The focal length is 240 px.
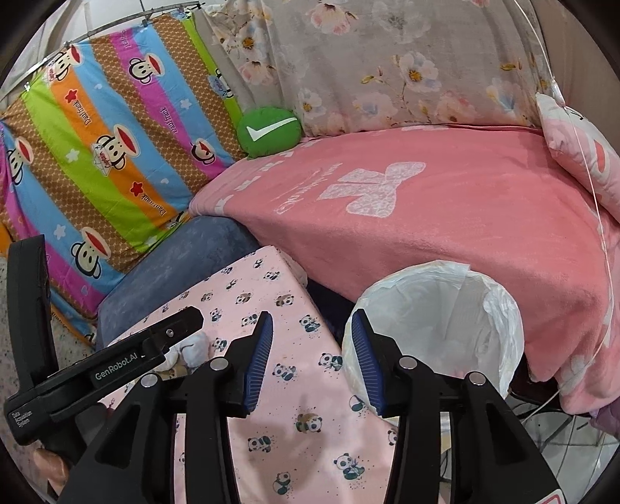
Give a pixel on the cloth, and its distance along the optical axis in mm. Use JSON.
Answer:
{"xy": [270, 295], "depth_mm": 455}

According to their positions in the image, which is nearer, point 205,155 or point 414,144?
point 414,144

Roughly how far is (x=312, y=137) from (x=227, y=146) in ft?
1.53

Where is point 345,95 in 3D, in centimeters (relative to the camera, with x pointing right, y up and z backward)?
(14.9, 73.2, -87.1)

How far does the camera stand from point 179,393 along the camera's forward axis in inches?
2.59

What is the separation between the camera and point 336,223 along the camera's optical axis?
1.620 feet

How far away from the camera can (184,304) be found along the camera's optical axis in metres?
0.53

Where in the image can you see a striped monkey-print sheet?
(97, 154)

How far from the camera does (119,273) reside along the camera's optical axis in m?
0.83

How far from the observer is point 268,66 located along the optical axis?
904mm

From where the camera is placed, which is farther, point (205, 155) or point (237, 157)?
point (237, 157)

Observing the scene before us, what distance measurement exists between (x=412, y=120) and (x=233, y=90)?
3.130 feet

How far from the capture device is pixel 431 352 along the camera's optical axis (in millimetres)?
438

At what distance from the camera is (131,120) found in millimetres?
681

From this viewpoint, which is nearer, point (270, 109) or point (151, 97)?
point (151, 97)

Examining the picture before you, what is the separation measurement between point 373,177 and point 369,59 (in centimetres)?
57.5

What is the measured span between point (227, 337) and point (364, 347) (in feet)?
1.21

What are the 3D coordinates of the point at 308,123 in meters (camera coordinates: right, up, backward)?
(-0.017, 0.723, -1.119)

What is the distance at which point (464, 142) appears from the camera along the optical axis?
573 millimetres
